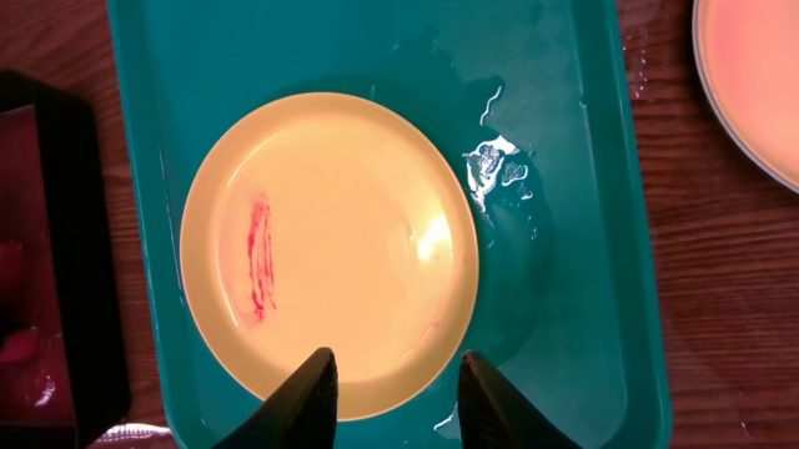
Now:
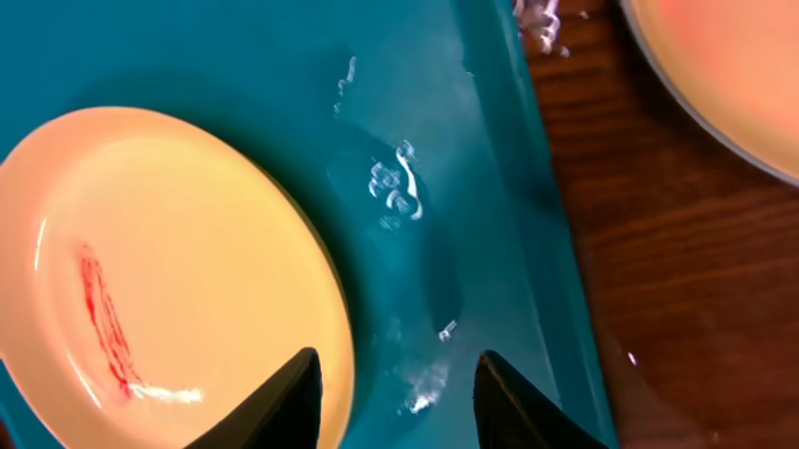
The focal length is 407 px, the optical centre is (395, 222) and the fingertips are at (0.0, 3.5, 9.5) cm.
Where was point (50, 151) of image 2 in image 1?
[269, 118]
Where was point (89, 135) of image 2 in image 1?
[300, 110]
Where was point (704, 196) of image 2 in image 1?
[742, 209]
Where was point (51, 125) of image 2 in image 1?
[281, 101]
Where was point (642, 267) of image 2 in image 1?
[692, 256]
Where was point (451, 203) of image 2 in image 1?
[558, 194]
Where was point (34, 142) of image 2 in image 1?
[262, 111]
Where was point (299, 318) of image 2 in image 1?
[412, 282]
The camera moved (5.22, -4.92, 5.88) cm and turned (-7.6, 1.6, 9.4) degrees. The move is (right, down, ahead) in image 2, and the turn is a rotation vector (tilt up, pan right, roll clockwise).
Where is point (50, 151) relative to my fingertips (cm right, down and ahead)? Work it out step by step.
In image 1: (269, 118)
Lens distortion: small
Corrected for the turn = (269, 118) rotated by (7.6, -1.6, -9.4) degrees = (230, 82)
Disparity in x = 230 - 50 = 180 px
Pixels from centre = 230 - 395 = -165 px
Depth = (focal length · move right - pixels from centre · move ahead) / disparity = (407 · 5.22 - (-165) · 5.88) / 180 = (2124.54 - (-970.2)) / 180 = 3094.74 / 180 = 17.2 cm
Right of the camera ≈ -14.8 cm
Down from the camera ≈ -3.1 cm
From the fingertips = (right, down, depth) - fingertips = (-14.8, -3.1, 17.2) - (0.0, 3.5, 9.5) = (-14.8, -6.6, 7.7) cm
Would the fingertips close on that exact spot? no
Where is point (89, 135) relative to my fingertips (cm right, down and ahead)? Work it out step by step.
In image 1: (300, 110)
Lens distortion: small
Corrected for the turn = (300, 110) rotated by (7.6, -1.6, -9.4) degrees = (261, 68)
Disparity in x = 261 - 89 = 172 px
Pixels from centre = 261 - 395 = -134 px
Depth = (focal length · move right - pixels from centre · move ahead) / disparity = (407 · 5.22 - (-134) · 5.88) / 172 = (2124.54 - (-787.92)) / 172 = 2912.46 / 172 = 16.9 cm
Right of the camera ≈ -12.9 cm
Down from the camera ≈ -3.7 cm
From the fingertips = (right, down, depth) - fingertips = (-12.9, -3.7, 16.9) - (0.0, 3.5, 9.5) = (-12.9, -7.2, 7.4) cm
Would the fingertips close on that exact spot? no
